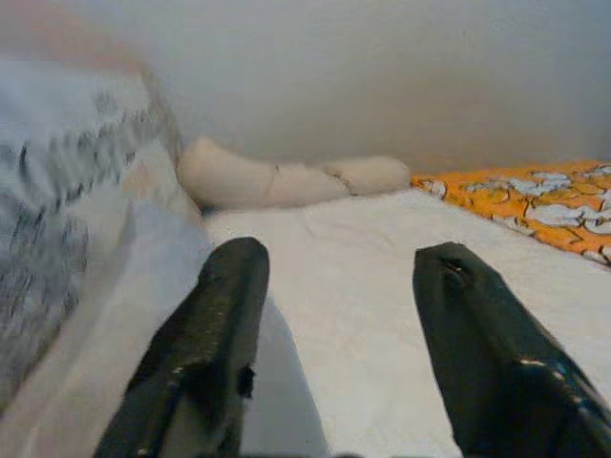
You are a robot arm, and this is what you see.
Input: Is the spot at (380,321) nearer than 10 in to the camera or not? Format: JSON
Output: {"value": false}
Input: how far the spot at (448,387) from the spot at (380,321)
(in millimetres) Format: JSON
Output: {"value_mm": 535}
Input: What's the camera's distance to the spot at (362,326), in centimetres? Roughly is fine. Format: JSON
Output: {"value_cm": 59}
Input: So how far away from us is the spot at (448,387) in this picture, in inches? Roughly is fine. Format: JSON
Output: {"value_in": 3}
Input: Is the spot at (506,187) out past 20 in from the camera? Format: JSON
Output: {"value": true}
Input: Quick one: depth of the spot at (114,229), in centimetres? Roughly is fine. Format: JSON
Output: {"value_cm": 43}
